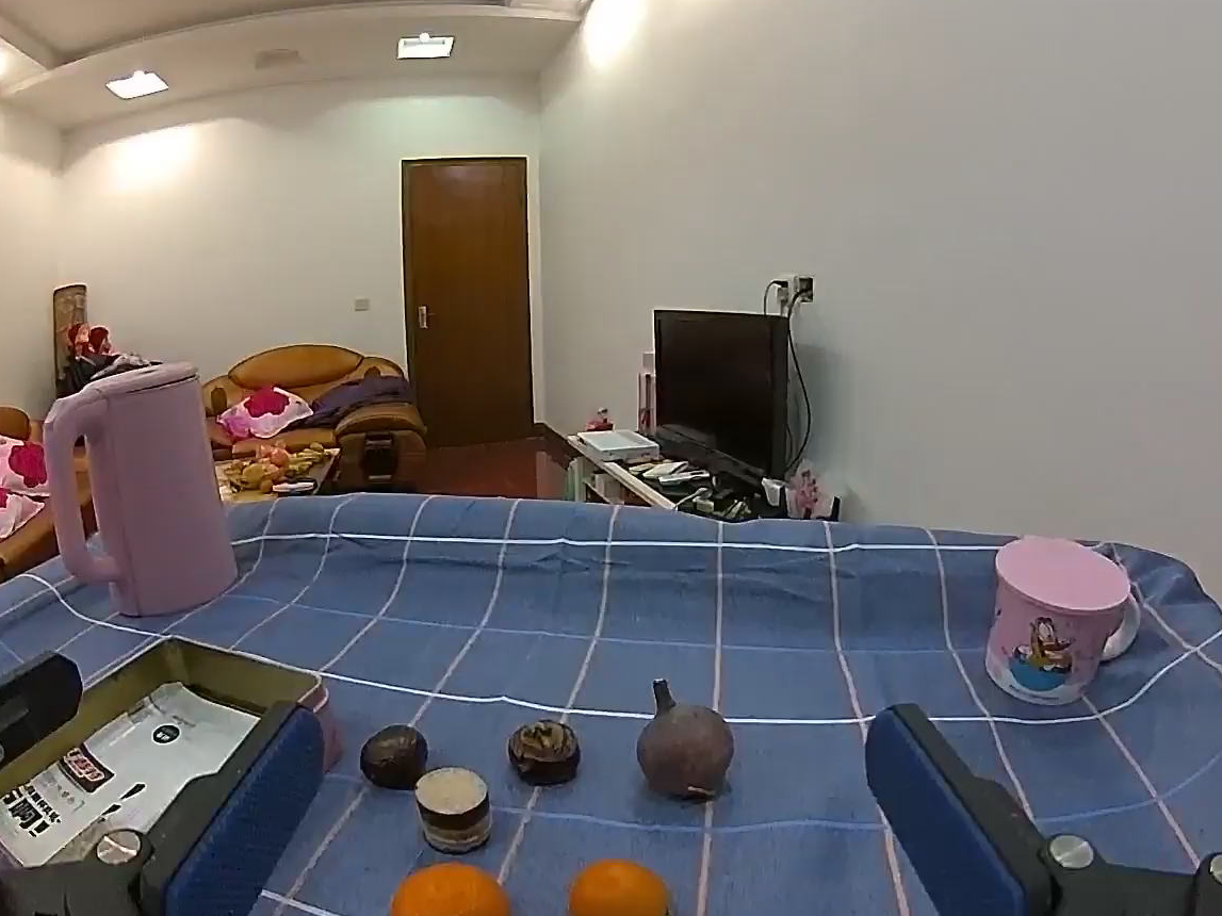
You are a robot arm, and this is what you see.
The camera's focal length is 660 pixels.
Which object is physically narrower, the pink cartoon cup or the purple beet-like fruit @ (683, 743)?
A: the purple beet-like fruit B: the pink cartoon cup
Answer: A
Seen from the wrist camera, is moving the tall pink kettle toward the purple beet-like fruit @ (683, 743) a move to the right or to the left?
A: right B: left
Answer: A
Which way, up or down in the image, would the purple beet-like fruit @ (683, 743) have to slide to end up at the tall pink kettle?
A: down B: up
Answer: B
